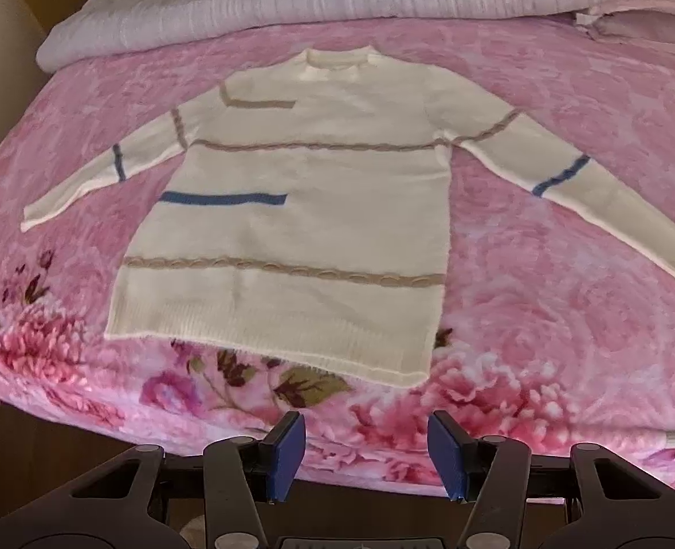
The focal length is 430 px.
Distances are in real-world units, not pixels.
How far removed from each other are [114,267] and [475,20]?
33.57 inches

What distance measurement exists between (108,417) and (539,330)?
2.130ft

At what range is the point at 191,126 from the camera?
2.463 ft

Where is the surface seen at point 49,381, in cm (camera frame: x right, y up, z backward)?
(-45.2, -15.2, -54.0)

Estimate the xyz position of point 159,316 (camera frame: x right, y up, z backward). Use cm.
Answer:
(-23.7, -5.0, -53.1)

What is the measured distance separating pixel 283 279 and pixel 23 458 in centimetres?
126.0

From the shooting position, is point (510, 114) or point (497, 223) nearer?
point (497, 223)

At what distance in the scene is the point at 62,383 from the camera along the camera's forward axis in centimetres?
53.3

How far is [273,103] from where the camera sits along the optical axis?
2.405 ft

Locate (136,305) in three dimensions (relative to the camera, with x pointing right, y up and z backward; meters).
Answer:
(-0.279, -0.037, -0.547)

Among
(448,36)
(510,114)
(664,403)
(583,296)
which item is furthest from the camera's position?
(448,36)

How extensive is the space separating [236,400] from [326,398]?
11.0 centimetres

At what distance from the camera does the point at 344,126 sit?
2.164ft

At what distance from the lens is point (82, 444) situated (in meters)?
1.033

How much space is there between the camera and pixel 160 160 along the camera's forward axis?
0.719m

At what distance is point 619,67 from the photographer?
0.650 metres

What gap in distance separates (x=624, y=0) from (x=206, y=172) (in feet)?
2.915

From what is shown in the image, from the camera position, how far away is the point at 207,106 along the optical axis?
772 millimetres

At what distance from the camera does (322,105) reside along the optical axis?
27.57 inches

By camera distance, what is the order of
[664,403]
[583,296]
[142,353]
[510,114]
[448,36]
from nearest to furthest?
[664,403] → [583,296] → [142,353] → [510,114] → [448,36]

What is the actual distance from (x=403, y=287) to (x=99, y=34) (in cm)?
114.5

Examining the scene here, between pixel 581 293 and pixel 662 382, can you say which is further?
pixel 581 293

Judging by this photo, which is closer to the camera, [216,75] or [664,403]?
[664,403]
